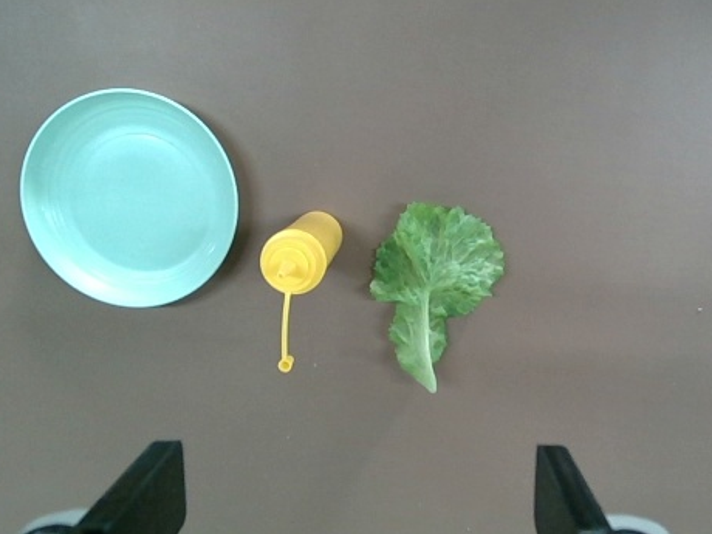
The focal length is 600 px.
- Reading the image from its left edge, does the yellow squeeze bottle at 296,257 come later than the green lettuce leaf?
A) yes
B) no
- B)
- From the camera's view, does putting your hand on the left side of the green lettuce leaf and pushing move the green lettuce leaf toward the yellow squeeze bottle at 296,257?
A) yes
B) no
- B)
